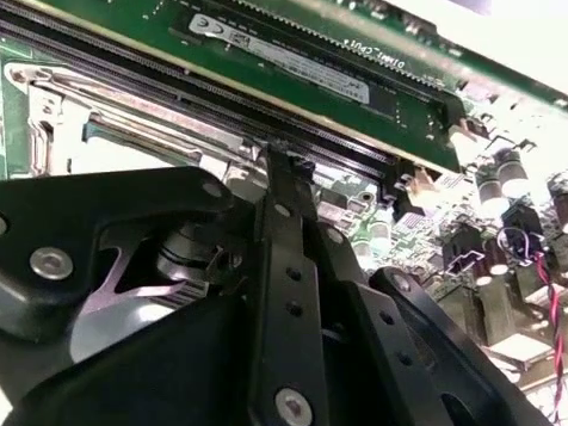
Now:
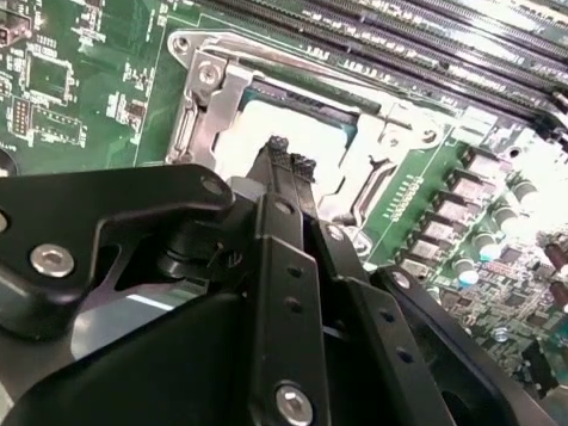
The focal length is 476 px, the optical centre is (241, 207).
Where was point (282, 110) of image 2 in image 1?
[125, 144]
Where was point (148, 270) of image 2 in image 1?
on the gripper
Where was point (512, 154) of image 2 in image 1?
[364, 198]
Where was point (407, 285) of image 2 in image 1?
on the gripper
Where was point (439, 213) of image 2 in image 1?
hidden
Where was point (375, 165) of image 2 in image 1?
hidden
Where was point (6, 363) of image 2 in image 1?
on the gripper
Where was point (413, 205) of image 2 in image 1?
hidden
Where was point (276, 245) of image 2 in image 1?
on the gripper
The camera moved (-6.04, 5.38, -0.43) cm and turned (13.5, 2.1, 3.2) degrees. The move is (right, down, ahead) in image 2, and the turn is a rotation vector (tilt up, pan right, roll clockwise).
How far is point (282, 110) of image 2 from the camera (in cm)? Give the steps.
In image 1: (125, 144)
Lens distortion: small
Corrected for the turn = (125, 144) rotated by (-13.5, -2.1, -3.2) degrees = (106, 264)
Shift in x = 106 - 282 = -176 px
Pixels from centre = 106 - 241 = -135 px
Depth = (focal length * move right - pixels from centre * move ahead) / shift = (476 * (-6.04) - (-135) * (-0.43)) / (-176) = (-2875.04 - 58.05) / (-176) = -2933.09 / (-176) = 16.7 cm
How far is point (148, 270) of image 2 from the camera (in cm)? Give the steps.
In image 1: it moves with the camera, so can't triangulate
Depth ≈ 10.6 cm
